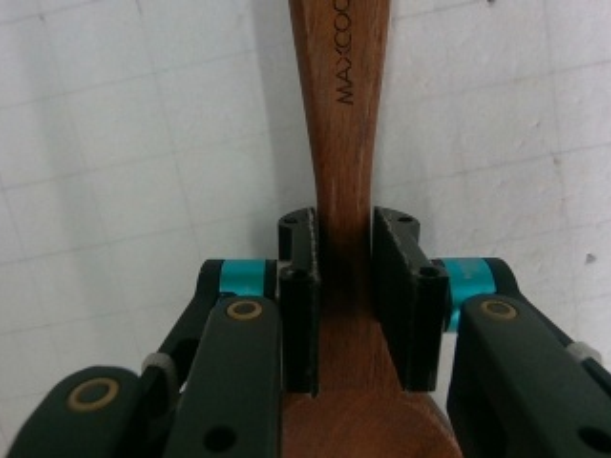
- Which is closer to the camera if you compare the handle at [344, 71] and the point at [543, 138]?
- the handle at [344, 71]
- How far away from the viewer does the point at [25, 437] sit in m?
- 0.044 m
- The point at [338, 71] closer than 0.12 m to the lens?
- yes
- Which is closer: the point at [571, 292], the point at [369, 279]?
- the point at [369, 279]
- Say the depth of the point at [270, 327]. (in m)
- 0.060 m
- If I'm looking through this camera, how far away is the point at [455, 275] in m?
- 0.073 m
